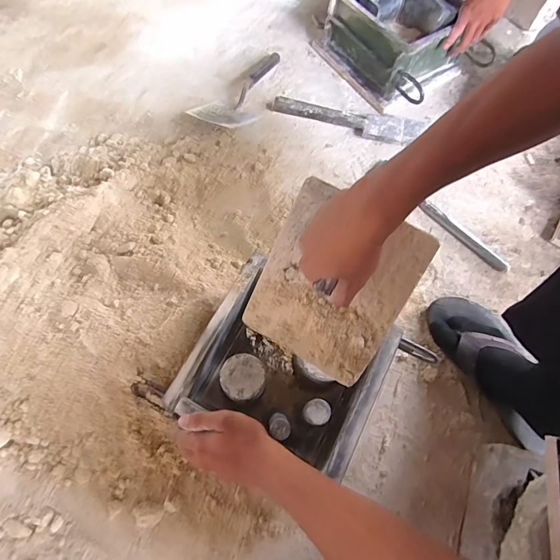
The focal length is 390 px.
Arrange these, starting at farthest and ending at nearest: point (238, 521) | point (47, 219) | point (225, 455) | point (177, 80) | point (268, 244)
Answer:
1. point (177, 80)
2. point (268, 244)
3. point (47, 219)
4. point (238, 521)
5. point (225, 455)

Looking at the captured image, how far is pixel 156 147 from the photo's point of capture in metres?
0.759

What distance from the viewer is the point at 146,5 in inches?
35.85

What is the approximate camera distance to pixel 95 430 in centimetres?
55.6

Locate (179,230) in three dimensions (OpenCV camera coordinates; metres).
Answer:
(-0.177, -0.087, 0.679)

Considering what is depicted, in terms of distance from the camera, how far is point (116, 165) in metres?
0.705

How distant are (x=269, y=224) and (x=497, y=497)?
541 mm

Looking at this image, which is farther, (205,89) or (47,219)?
(205,89)

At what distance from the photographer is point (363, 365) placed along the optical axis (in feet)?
1.531

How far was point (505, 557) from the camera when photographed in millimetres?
431

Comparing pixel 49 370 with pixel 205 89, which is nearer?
pixel 49 370

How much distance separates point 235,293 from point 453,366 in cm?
38.1

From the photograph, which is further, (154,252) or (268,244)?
(268,244)

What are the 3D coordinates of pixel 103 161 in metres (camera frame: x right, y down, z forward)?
(-0.332, -0.222, 0.726)

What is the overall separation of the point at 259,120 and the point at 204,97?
13.2cm

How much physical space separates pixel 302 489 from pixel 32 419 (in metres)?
0.422

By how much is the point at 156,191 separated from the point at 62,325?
0.975 ft

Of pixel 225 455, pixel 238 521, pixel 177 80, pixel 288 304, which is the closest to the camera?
pixel 225 455

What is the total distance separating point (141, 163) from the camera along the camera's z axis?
2.367 ft

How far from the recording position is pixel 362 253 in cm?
35.3

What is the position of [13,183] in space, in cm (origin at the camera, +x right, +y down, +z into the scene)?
(-48.7, -17.7, 70.8)

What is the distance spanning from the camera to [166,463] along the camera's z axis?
1.842 ft

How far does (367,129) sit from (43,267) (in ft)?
2.153
